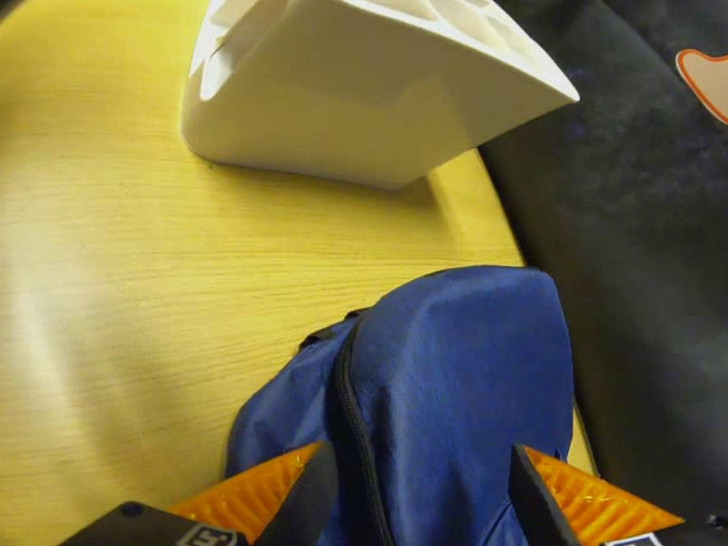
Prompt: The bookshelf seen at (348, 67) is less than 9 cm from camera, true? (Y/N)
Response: N.

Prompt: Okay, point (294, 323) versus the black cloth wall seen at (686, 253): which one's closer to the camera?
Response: point (294, 323)

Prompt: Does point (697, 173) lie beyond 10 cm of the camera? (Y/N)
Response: Y.

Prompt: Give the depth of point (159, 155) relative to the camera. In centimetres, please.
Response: 21

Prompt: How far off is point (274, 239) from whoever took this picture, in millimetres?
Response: 251

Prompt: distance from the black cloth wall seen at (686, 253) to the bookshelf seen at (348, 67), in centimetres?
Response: 44

